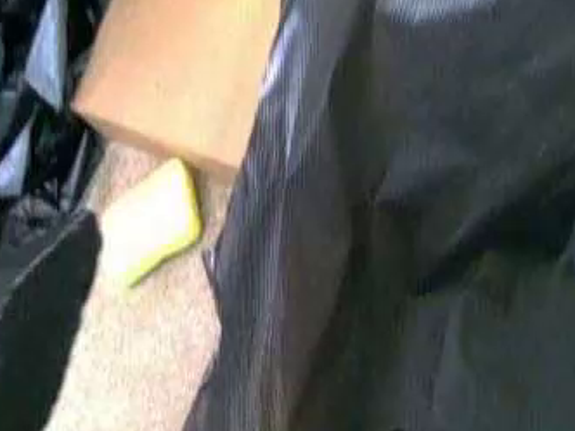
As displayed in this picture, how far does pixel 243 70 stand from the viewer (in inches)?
21.63

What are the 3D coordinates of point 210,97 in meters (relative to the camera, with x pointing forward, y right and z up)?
(0.558, -0.077, 0.087)

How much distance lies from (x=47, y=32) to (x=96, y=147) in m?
0.12

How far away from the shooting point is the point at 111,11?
677 millimetres

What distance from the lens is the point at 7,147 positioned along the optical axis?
2.229 ft

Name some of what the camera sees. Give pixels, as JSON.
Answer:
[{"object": "crinkly garbage bag", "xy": [485, 61]}]

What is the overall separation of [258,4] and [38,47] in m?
0.27

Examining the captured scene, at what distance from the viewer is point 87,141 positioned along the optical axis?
687 millimetres

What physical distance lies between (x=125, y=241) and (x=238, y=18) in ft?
0.69

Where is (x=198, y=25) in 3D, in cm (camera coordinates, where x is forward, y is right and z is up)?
(59.6, -9.5, 15.2)

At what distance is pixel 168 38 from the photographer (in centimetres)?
61.1

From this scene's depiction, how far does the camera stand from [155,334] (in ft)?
1.88

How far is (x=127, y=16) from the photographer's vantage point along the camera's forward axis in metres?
0.66

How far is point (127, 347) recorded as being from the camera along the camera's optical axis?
1.922ft

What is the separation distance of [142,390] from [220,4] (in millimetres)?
309
